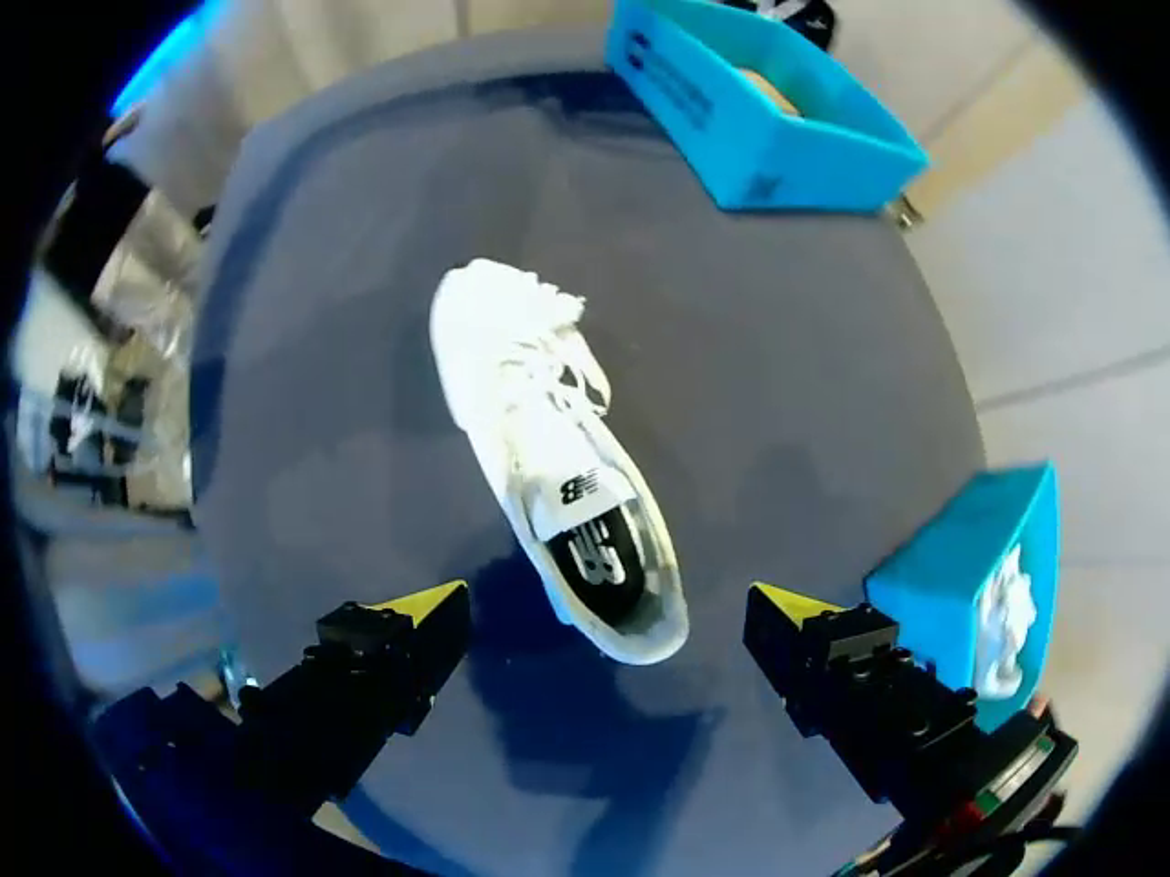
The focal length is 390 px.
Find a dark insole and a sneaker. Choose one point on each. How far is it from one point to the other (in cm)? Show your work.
Dark insole: pixel (595, 550), depth ≈ 24.9 cm
Sneaker: pixel (551, 459), depth ≈ 19.1 cm
Offset across the image ≈ 6.5 cm
Depth offset = 24.9 - 19.1 = 5.8 cm
Distance = sqrt(offset across the image^2 + depth offset^2) = sqrt(6.5^2 + 5.8^2) = 8.7 cm
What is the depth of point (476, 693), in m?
0.257
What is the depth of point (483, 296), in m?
0.233
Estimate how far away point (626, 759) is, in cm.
26.5
